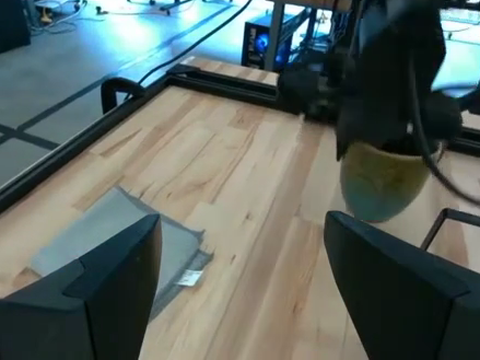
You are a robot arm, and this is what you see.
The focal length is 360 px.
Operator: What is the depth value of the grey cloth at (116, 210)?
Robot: 46.5 centimeters.
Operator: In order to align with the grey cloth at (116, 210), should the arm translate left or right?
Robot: Left.
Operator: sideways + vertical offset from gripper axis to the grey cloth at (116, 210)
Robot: Left 13.3 centimeters / down 15.7 centimeters.
